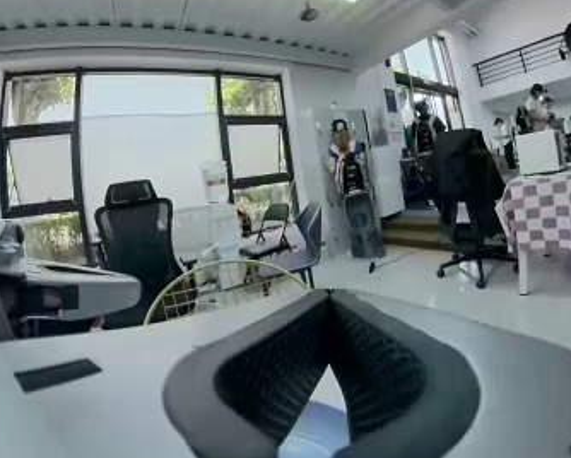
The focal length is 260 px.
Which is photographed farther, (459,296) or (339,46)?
(339,46)

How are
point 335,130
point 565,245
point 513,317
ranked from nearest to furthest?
point 565,245, point 513,317, point 335,130

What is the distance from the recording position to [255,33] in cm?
249.7

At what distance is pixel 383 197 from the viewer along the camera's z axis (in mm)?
3162

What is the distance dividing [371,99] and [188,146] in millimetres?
2783

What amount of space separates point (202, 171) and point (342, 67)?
2.500 metres

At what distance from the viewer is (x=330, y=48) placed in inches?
117.19

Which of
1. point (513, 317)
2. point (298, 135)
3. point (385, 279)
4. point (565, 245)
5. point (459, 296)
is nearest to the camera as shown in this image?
point (565, 245)

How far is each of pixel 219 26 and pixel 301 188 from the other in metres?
2.179

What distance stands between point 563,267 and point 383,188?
2212 mm

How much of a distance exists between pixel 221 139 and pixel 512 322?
3182 mm

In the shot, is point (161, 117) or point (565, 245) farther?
point (161, 117)

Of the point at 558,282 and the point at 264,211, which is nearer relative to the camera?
the point at 558,282

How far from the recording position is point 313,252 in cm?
178.5

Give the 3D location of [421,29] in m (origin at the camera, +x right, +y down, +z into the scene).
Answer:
(1.509, -2.224, 2.092)

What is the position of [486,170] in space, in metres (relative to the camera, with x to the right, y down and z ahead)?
(1.257, -0.315, 1.298)

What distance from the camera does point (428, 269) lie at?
6.667ft

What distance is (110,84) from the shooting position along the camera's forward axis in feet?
7.910

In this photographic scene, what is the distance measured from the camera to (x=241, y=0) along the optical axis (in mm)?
1875

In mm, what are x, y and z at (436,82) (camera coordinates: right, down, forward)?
(3189, -3014, 4271)

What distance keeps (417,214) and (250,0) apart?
10.328 feet

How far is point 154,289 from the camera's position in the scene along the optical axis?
5.176 ft

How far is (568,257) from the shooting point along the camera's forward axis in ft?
4.244
